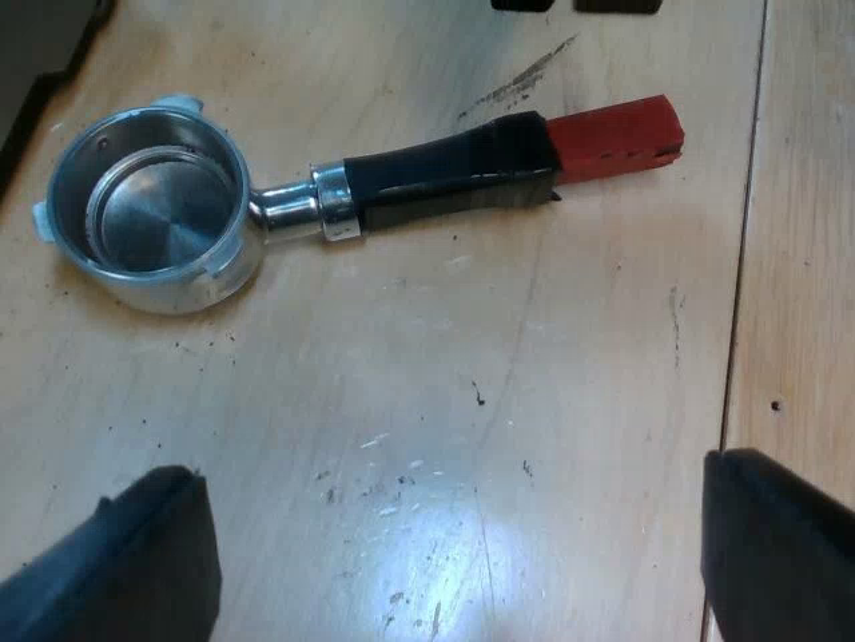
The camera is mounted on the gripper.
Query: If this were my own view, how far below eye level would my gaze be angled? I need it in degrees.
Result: Approx. 66 deg
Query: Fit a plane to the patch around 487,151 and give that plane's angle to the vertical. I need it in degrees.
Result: Approx. 85 deg
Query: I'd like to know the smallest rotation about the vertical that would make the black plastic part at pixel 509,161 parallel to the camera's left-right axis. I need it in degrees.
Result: Approx. 13 deg
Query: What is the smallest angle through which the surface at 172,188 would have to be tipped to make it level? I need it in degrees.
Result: Approx. 14 deg
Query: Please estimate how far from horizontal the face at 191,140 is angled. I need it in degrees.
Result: Approx. 75 deg
